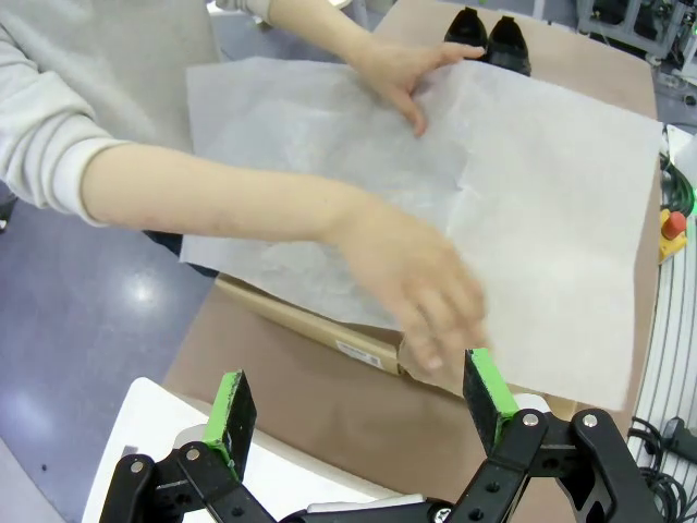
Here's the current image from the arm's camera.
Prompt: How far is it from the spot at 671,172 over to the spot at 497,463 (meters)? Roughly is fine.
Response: 0.84 meters

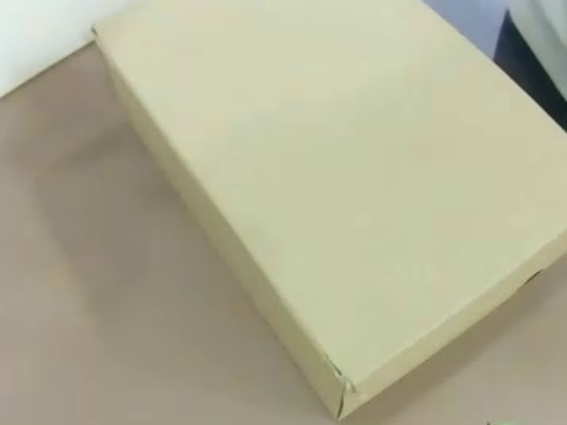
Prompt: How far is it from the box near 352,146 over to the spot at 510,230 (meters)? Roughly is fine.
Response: 0.11 meters

